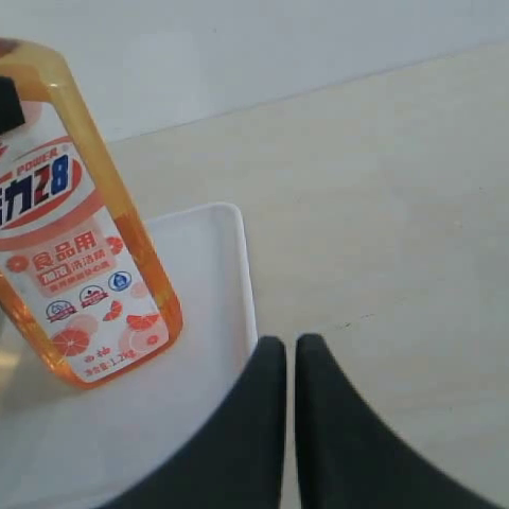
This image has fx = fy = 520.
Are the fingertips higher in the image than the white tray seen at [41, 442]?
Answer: yes
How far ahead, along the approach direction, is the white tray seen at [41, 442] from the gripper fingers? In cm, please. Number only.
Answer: 16.2
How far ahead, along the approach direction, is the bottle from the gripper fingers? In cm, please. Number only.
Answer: 16.8
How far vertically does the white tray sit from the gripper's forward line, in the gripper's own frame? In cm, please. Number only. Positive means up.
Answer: -16.6
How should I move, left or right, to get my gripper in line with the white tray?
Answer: left
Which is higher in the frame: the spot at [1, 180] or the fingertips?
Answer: the spot at [1, 180]
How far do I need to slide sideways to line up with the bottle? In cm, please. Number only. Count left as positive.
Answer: 12.9
